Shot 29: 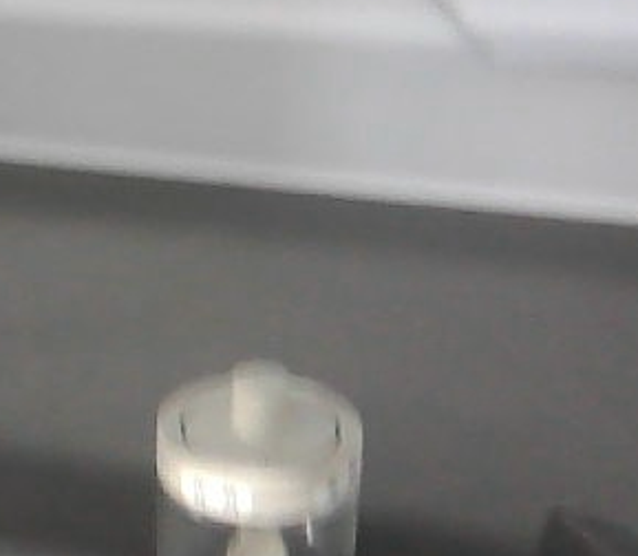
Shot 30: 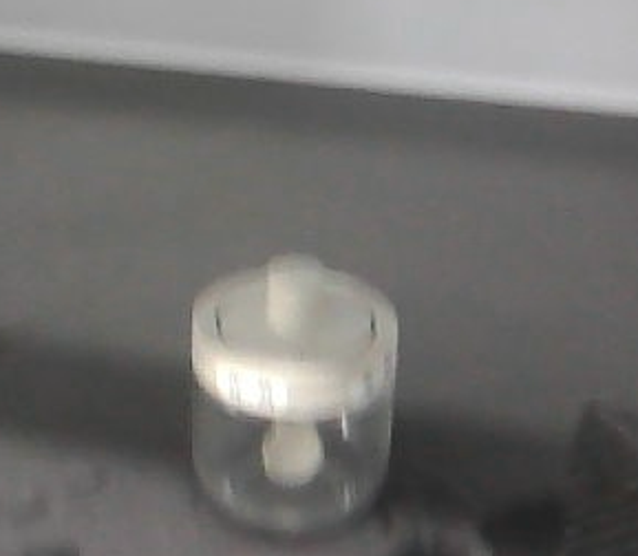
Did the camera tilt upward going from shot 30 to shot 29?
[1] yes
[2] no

1

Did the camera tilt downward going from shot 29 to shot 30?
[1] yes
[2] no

1

